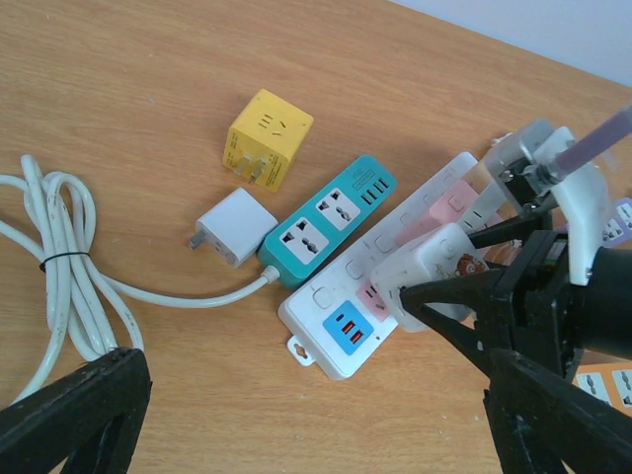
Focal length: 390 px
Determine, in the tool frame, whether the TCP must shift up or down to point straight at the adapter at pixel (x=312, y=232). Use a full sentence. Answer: To aim directly at the adapter at pixel (x=312, y=232), the end effector must shift, in its own frame, down.
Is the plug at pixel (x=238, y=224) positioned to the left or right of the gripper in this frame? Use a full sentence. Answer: In the photo, the plug at pixel (x=238, y=224) is found to the left of the gripper.
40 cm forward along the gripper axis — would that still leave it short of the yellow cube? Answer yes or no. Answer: no
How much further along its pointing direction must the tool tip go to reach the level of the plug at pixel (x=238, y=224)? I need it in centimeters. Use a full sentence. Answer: The forward distance from the fingertips along the gripper's pointing direction to the plug at pixel (x=238, y=224) is 22.3 cm.
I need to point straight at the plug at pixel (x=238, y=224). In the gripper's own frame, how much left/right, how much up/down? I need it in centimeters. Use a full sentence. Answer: To line the gripper up with the plug at pixel (x=238, y=224) in its own frame, it should move 6.6 cm left and 6.2 cm down.
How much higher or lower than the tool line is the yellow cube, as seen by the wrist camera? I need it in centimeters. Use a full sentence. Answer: The tool-frame vertical offset from the gripper line to the yellow cube comes out to 0.5 cm up.
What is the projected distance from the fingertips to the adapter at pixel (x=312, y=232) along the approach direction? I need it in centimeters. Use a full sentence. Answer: The fingertips would come level with the adapter at pixel (x=312, y=232) after a forward move of 23.5 cm.
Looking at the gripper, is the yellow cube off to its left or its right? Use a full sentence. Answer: Relative to the end effector, the yellow cube falls on the left.
